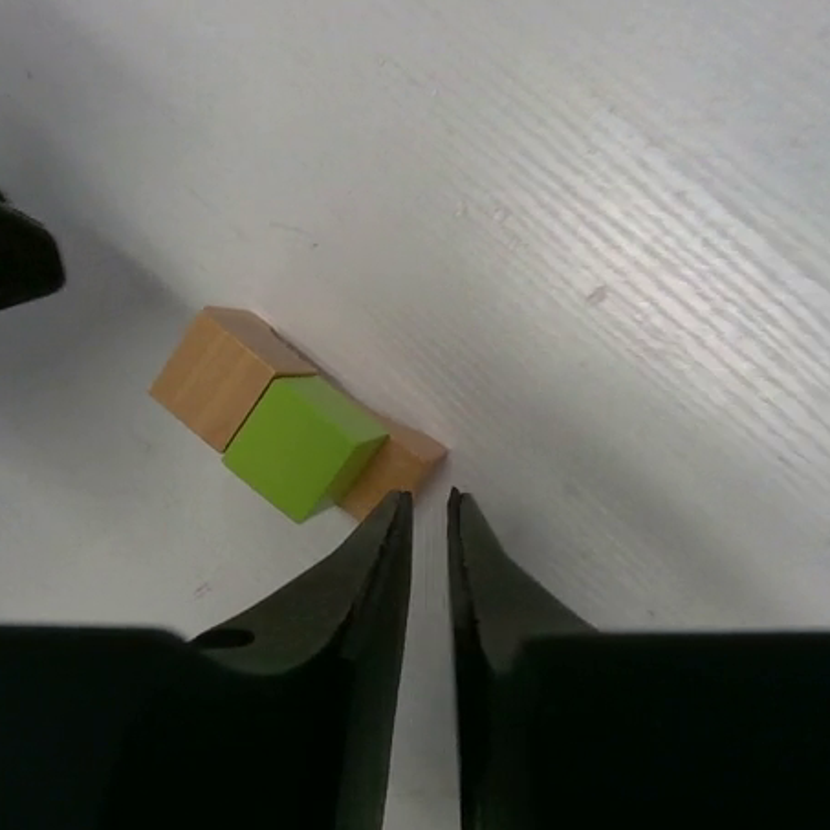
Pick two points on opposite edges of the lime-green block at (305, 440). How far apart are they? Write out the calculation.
True size ≈ 3.3 cm
Opposite edges: (263, 497), (341, 393)
Size in the image = √((341 − 263)² + (497 − 393)²) = 130 px
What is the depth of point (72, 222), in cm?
22.8
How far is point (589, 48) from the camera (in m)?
0.192
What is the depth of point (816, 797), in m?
0.030
